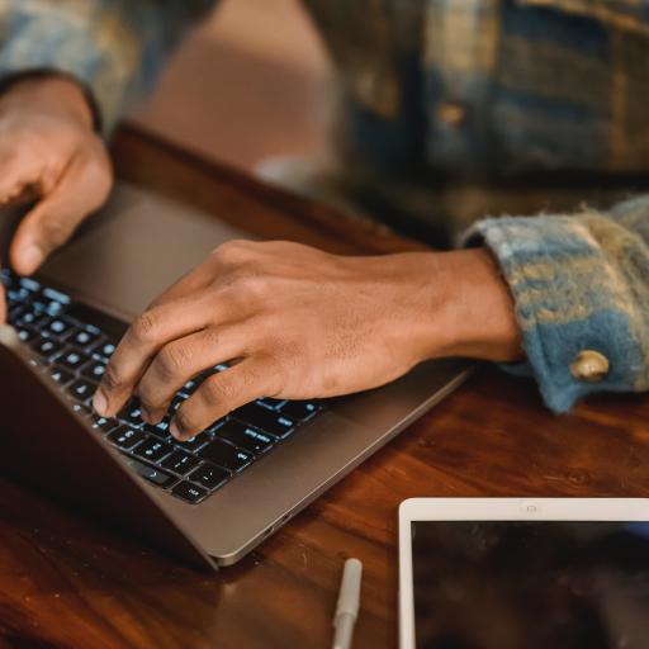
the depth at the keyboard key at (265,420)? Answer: That's 81.1 cm.
